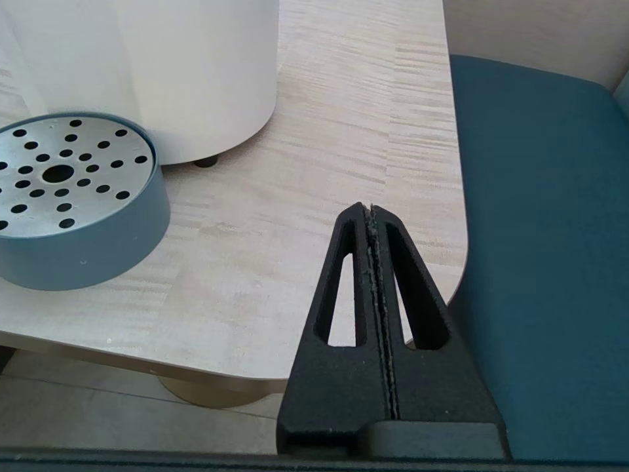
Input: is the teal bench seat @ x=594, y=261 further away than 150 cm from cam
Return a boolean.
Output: false
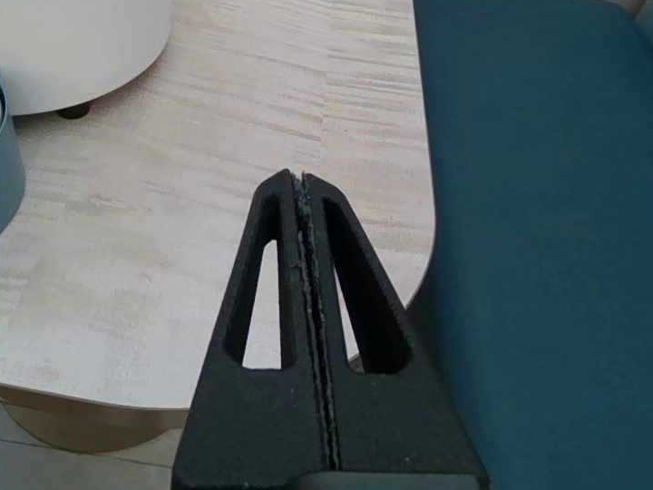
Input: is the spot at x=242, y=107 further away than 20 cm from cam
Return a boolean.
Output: true
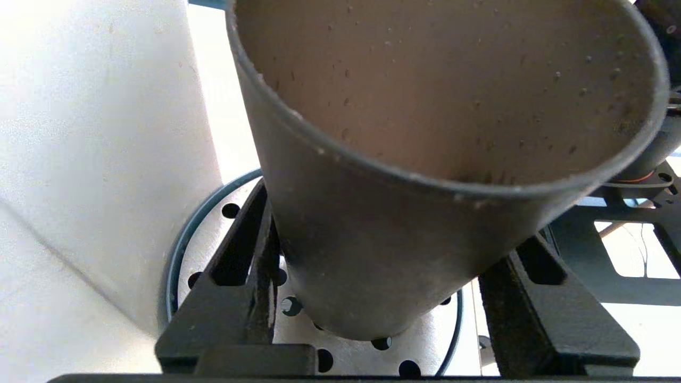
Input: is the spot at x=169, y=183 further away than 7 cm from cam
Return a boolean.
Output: true
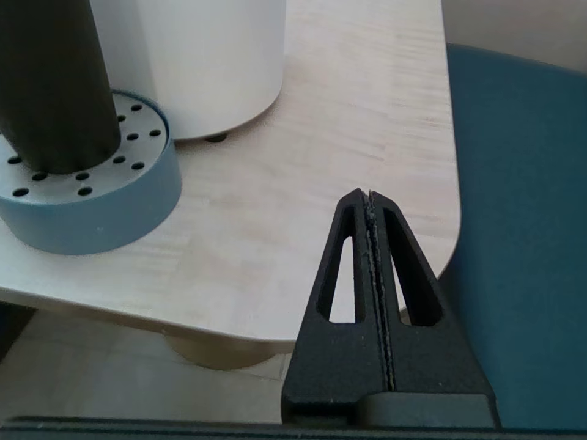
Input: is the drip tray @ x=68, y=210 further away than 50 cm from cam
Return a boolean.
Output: false
